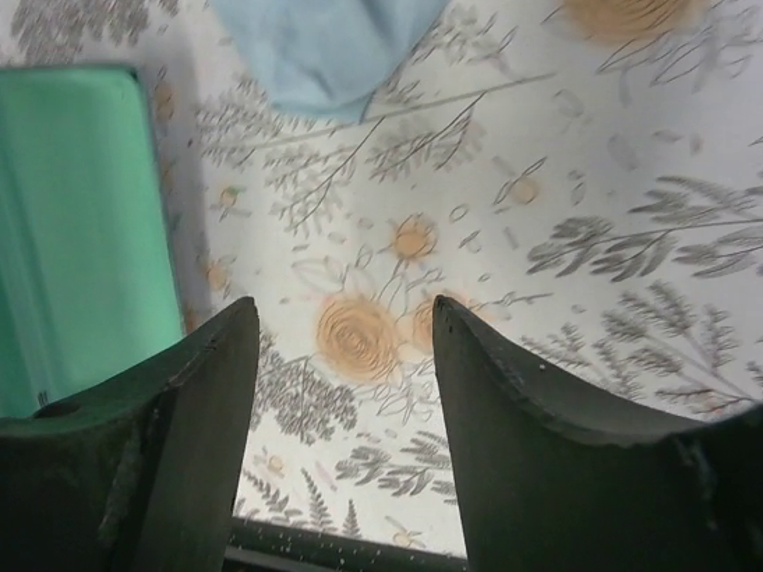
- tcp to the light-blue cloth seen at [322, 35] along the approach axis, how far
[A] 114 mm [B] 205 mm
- [A] 114 mm
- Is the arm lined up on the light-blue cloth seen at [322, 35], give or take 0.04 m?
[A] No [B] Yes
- [B] Yes
